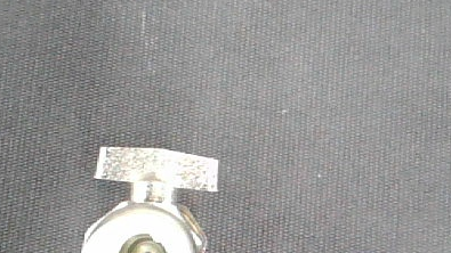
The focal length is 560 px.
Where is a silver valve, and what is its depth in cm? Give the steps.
Position in the image: (150, 227)
Edge pixels: (91, 226), (205, 246)
Apparent size = sqrt((205 - 91)**2 + (246 - 226)**2) = 116 px
Actual size ~ 3.9 cm
Distance = focal length * actual size / apparent size = 560 * 3.9 / 116 = 18.8 cm
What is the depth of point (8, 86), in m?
0.27
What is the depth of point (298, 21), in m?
0.28
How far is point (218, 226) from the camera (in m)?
0.27
